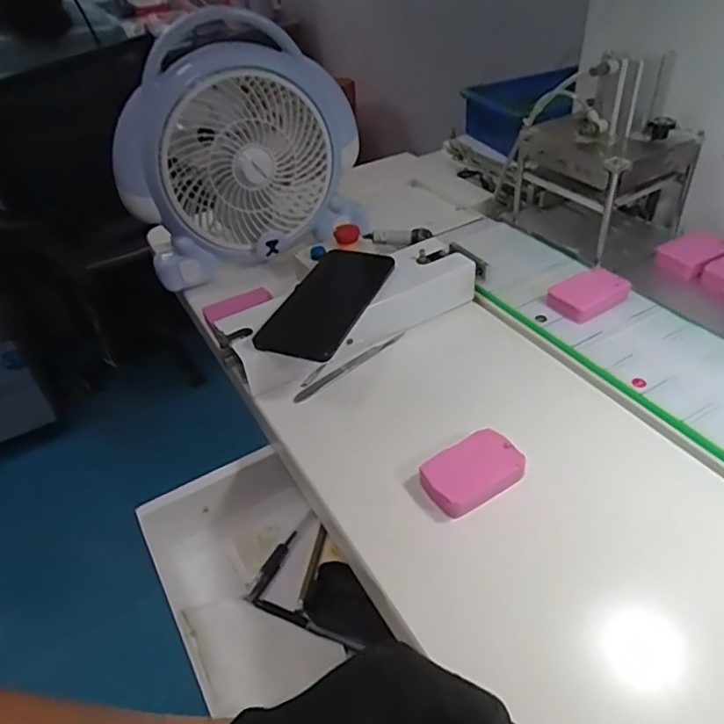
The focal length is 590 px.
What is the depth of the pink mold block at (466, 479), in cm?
43.5
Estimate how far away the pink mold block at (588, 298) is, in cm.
58.3
